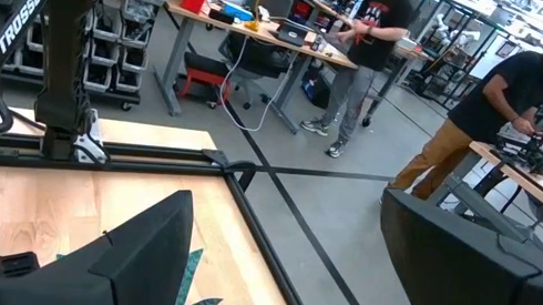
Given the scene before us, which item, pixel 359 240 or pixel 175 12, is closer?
pixel 175 12

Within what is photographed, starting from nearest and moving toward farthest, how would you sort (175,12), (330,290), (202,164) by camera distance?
1. (202,164)
2. (330,290)
3. (175,12)

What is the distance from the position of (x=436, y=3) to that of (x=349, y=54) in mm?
2797

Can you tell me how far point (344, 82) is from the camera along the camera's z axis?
338.1cm

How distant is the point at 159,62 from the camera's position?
126.77 inches

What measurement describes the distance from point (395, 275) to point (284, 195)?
861mm

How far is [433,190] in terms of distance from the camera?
2.965 m

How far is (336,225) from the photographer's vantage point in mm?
2491

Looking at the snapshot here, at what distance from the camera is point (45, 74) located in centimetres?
52.8

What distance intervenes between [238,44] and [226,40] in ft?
0.766

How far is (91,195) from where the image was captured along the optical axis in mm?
649

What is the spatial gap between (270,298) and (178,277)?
0.604m

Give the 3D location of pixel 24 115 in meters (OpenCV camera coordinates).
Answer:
(-0.517, -0.076, 0.714)

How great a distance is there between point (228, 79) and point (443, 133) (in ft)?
5.837

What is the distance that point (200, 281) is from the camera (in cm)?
61.2

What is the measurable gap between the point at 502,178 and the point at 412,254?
10.772ft

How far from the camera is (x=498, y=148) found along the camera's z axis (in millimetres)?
2535

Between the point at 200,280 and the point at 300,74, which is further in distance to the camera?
the point at 300,74

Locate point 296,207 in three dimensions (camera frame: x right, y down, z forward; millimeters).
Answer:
(165, 374, 2449)

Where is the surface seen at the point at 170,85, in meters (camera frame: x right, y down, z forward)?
(-0.819, -0.535, 2.822)

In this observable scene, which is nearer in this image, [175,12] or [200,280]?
[200,280]

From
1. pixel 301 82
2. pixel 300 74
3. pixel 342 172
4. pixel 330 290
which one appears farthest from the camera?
pixel 301 82

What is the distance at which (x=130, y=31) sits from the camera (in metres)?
2.235
